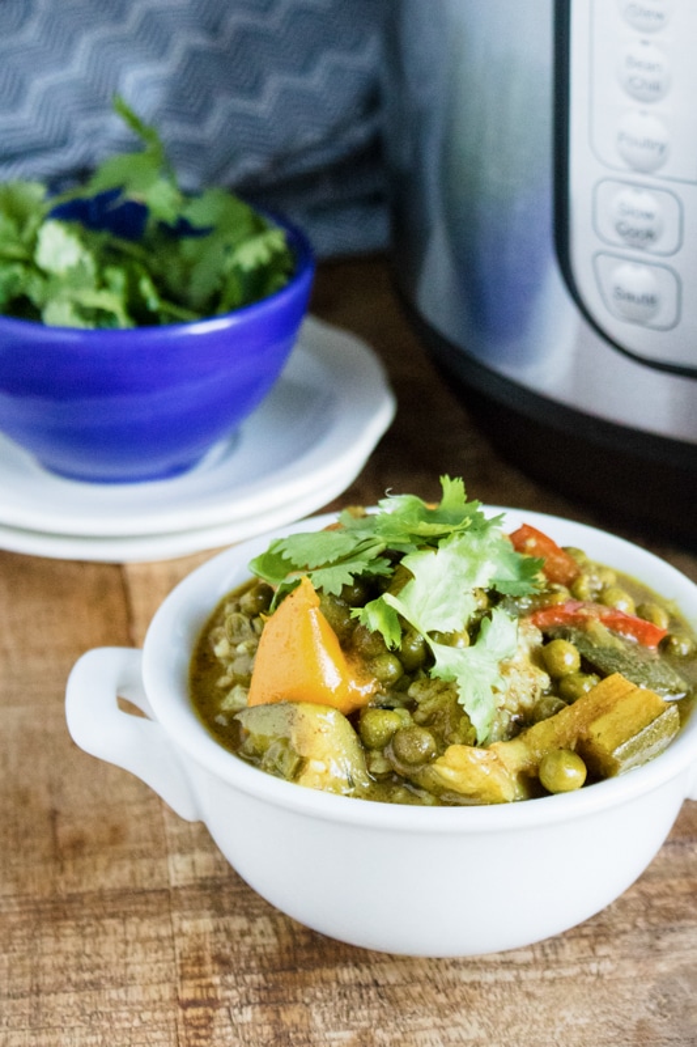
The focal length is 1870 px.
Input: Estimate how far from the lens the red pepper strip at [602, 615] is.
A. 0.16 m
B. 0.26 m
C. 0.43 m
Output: C.
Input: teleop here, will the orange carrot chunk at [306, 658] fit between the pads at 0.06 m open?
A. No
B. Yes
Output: B.
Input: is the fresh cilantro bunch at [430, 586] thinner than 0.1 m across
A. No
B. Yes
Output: B.
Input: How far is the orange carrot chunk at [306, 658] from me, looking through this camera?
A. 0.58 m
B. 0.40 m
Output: B.
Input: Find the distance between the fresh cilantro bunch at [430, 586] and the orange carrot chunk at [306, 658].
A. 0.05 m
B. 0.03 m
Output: B.
